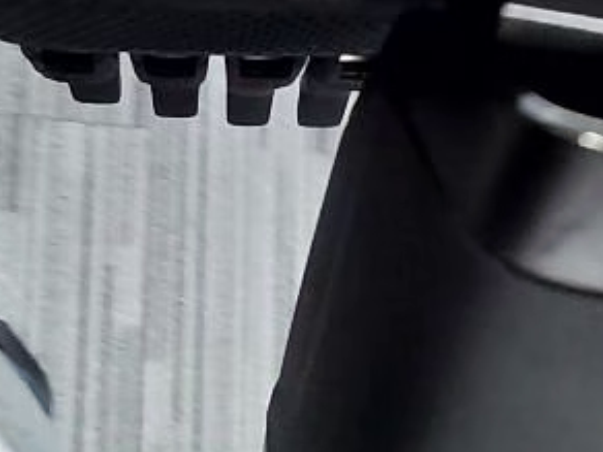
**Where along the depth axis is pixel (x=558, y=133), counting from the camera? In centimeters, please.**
Its depth is about 4.1 cm.

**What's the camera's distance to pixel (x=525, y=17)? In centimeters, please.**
Around 4.6 cm.

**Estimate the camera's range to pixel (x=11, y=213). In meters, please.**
Pixel (x=11, y=213) sits about 0.540 m away.

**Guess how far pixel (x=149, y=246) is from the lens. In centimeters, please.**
60.2 cm, roughly.

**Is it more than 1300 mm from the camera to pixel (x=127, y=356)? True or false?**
false

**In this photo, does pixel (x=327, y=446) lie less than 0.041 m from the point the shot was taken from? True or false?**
false

